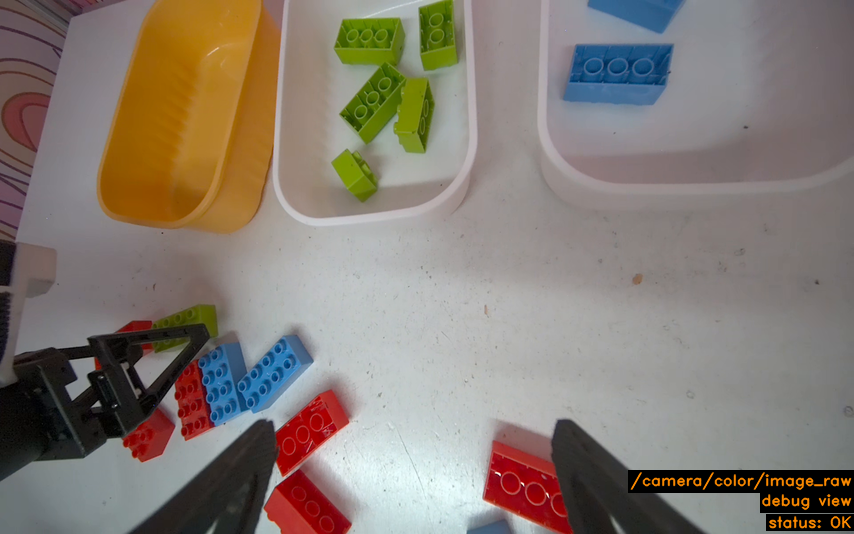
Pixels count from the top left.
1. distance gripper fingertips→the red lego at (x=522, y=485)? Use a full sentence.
The red lego at (x=522, y=485) lies roughly 6.2 inches from the fingertips.
